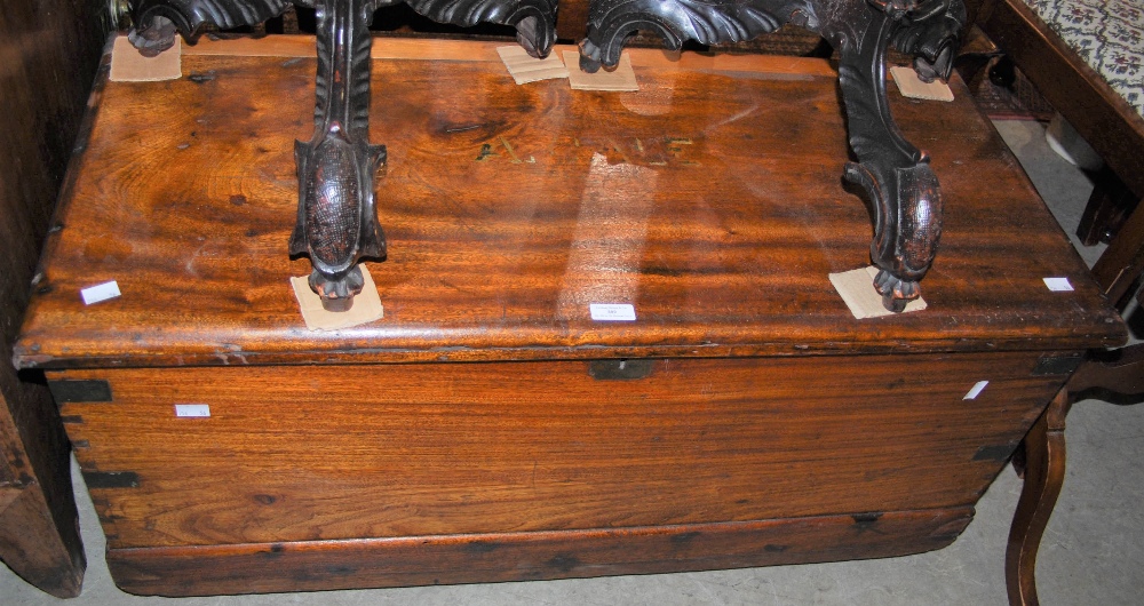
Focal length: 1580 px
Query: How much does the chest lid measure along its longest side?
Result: roughly 99 cm
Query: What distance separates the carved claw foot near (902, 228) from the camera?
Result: roughly 149 cm
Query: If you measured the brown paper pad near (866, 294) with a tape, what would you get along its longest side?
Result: roughly 9 cm
